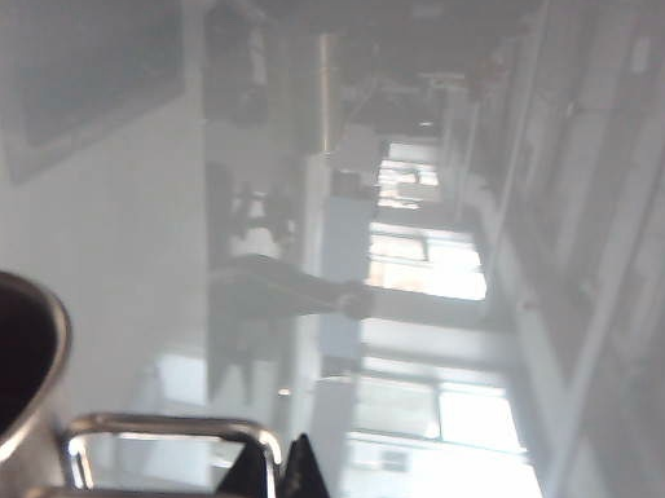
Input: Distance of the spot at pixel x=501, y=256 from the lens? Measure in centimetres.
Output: About 34 centimetres.
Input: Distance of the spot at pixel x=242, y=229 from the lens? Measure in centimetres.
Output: About 35 centimetres.
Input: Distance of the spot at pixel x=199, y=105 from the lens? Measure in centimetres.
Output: About 31 centimetres.
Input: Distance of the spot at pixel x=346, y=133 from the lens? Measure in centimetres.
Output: About 31 centimetres.
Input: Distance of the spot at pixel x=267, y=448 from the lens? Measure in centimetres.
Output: About 9 centimetres.
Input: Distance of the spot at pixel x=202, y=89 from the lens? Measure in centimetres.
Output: About 31 centimetres.
